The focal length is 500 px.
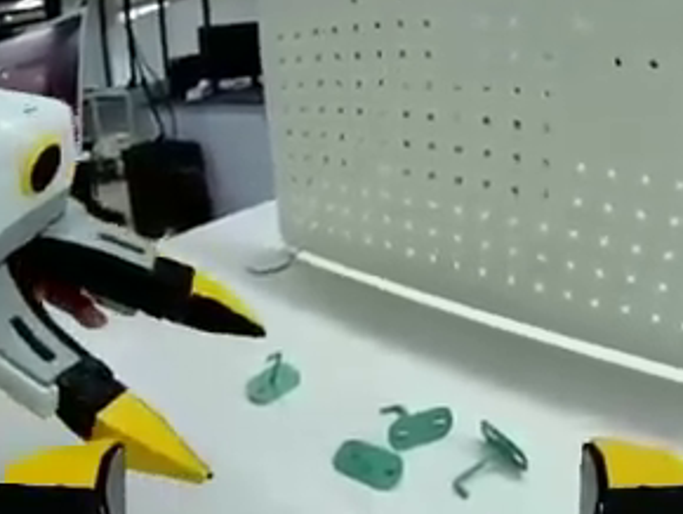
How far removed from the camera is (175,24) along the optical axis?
185.82 inches

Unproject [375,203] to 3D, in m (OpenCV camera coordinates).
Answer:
(0.033, -0.050, 0.472)

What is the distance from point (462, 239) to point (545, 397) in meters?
0.152

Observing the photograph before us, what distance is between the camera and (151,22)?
4791 mm

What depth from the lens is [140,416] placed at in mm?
178

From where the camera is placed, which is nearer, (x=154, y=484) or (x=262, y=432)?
(x=154, y=484)

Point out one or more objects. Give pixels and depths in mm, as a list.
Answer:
- white perforated mounting plate [648,104]: 270 mm

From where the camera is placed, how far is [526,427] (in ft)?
1.010

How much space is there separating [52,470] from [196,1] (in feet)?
17.421

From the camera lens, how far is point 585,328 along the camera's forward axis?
0.364 meters

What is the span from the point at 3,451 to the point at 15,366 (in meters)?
0.212

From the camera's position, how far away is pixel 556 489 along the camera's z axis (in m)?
0.256

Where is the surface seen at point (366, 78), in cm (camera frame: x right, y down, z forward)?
(2.2, -15.8, 42.3)

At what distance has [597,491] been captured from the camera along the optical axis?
0.087 metres

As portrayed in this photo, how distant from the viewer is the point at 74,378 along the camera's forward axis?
0.576ft

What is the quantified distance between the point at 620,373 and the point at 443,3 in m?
0.321

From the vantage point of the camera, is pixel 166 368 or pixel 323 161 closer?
pixel 166 368

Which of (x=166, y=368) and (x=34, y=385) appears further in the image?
(x=166, y=368)
